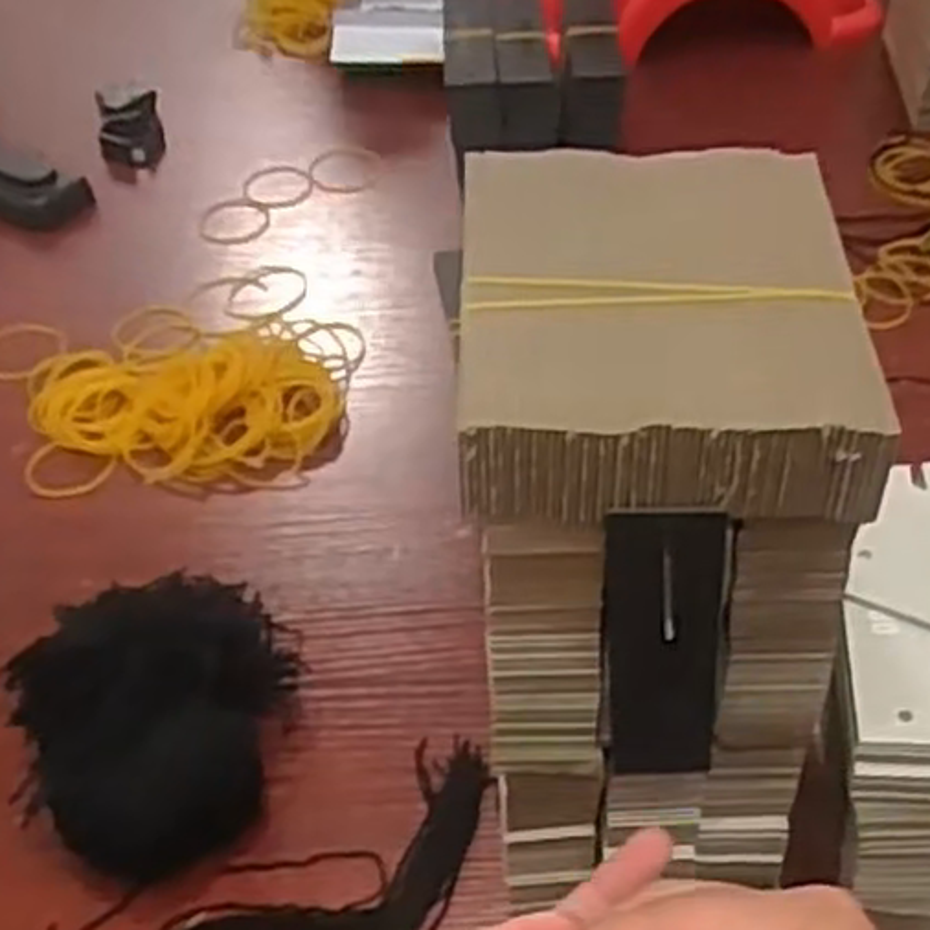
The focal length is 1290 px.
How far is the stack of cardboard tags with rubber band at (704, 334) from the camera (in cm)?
36.0
